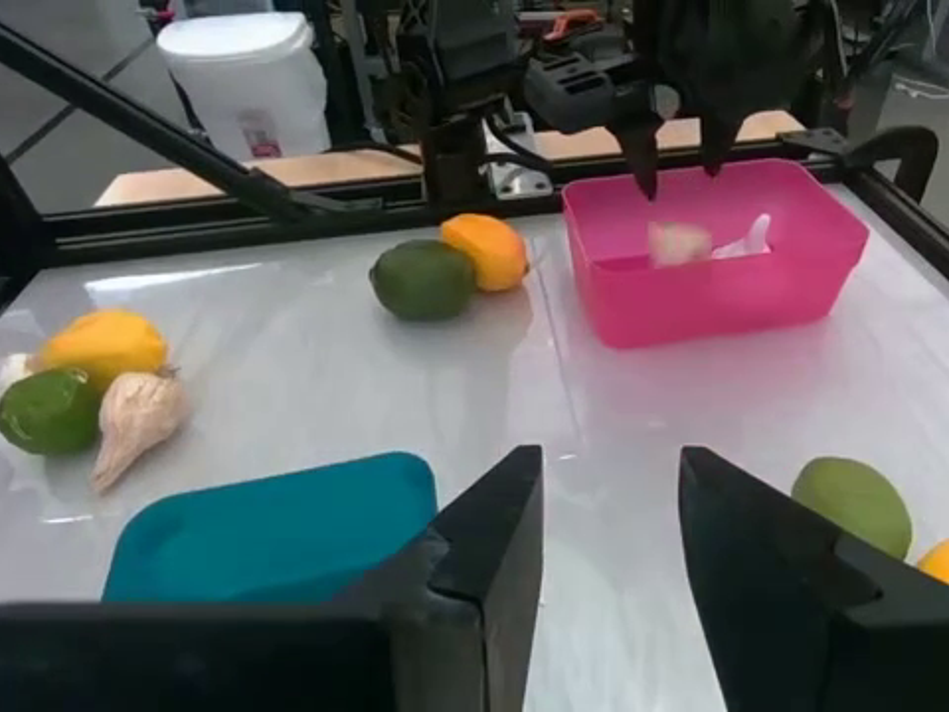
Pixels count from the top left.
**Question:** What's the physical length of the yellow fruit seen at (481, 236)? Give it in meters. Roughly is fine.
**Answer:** About 0.07 m.

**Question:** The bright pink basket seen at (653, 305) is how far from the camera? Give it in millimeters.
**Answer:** Somewhere near 410 mm.

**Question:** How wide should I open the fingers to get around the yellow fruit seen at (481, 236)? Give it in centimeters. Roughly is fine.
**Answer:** About 4 cm across.

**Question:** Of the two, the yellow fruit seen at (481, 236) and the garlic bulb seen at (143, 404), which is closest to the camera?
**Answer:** The garlic bulb is closer.

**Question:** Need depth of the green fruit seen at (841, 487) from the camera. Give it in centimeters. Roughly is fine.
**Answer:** About 30 cm.

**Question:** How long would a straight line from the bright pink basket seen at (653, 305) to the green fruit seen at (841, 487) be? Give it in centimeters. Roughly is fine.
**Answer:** They're about 16 cm apart.

